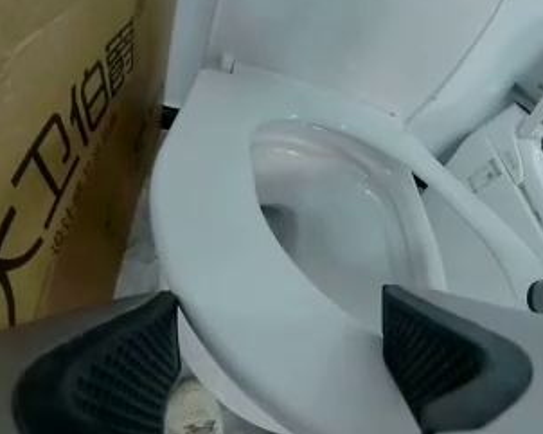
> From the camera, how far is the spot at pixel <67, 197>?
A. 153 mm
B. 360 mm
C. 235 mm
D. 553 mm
C
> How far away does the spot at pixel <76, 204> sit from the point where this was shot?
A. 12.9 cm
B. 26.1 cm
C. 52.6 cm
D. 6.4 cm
B
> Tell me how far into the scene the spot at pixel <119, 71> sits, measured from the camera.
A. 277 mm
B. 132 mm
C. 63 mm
A
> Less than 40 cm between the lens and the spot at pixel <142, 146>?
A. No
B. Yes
A
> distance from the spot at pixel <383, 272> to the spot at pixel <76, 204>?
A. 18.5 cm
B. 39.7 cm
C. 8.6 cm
B
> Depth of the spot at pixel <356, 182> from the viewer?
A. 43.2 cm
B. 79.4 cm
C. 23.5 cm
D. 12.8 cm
A
